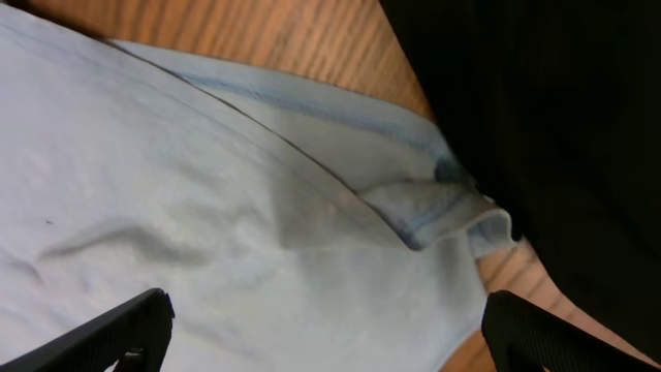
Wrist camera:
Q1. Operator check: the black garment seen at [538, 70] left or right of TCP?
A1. right

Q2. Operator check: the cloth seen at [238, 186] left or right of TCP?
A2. left

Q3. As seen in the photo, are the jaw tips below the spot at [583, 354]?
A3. no

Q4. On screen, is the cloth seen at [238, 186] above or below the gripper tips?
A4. above

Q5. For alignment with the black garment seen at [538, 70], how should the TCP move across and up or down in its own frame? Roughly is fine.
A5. right by 8 centimetres, up by 6 centimetres

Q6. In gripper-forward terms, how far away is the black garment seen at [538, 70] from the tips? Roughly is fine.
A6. 6 centimetres

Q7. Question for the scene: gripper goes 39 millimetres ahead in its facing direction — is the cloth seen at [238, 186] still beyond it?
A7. yes

